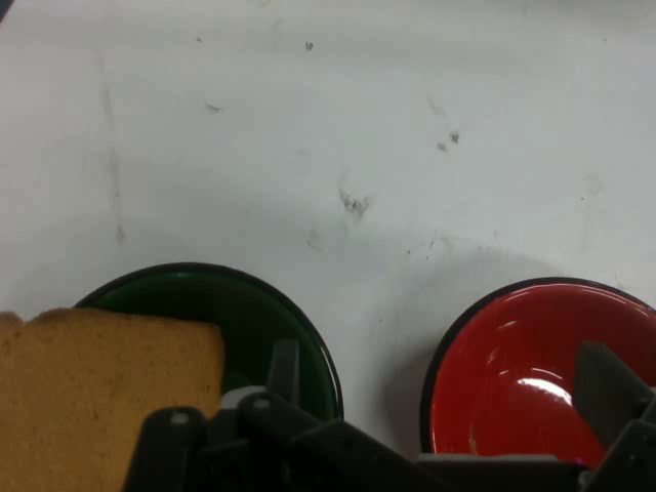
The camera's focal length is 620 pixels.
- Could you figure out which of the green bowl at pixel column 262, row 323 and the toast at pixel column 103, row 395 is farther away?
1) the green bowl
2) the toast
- 1) the green bowl
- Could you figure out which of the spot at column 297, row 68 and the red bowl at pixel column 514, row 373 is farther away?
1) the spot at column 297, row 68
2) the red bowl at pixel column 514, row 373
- 1) the spot at column 297, row 68
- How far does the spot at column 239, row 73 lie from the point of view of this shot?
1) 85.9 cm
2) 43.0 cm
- 2) 43.0 cm
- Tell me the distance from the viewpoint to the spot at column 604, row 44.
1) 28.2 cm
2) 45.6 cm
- 2) 45.6 cm
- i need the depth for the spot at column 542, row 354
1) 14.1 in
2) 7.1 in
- 1) 14.1 in
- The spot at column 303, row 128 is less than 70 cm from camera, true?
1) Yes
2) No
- 1) Yes
